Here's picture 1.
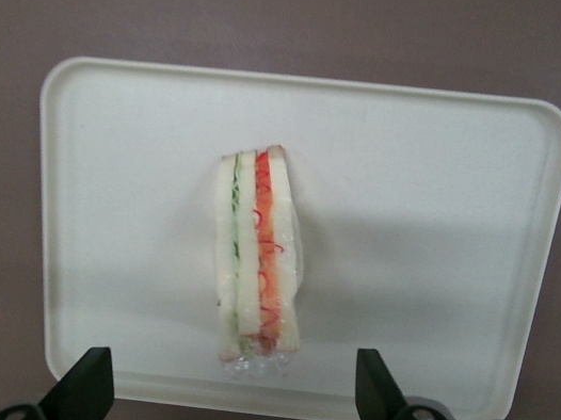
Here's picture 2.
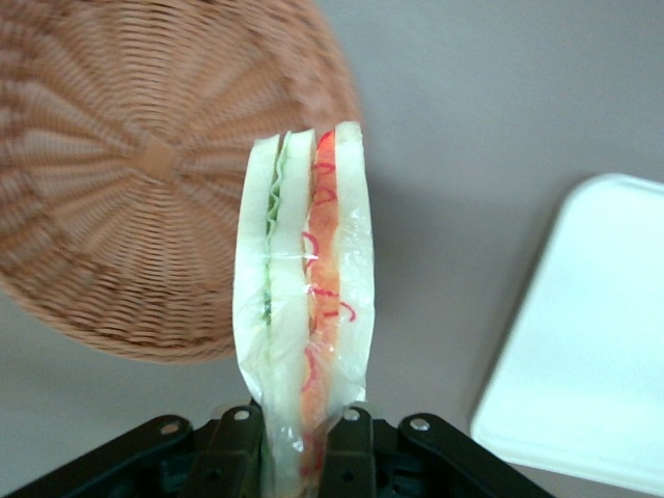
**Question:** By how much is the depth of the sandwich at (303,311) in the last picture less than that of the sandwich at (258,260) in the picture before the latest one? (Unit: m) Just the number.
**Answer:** 0.130

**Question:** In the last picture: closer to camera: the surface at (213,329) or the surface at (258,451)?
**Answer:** surface at (258,451)

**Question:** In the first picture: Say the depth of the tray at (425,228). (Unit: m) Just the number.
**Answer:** 0.317

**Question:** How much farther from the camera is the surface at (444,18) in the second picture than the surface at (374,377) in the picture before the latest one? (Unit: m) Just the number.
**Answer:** 0.143

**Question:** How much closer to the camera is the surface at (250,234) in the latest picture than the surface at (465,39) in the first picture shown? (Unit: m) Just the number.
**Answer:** 0.161

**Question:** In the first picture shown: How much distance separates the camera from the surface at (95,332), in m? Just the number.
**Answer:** 0.336

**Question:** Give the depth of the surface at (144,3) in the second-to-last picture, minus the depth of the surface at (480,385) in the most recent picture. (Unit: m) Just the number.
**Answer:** -0.062

